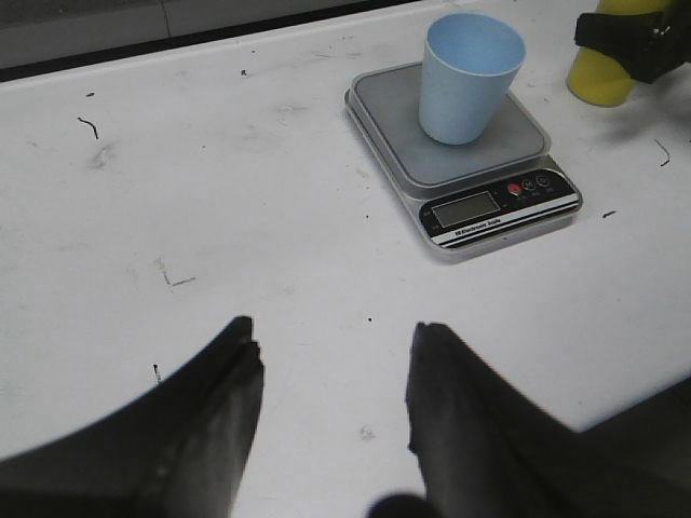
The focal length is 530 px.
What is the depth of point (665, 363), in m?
0.388
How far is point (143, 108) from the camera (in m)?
0.503
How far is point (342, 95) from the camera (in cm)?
53.4
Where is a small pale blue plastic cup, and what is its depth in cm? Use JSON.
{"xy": [473, 58], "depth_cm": 43.7}
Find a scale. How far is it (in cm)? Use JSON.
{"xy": [490, 193], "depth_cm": 44.2}
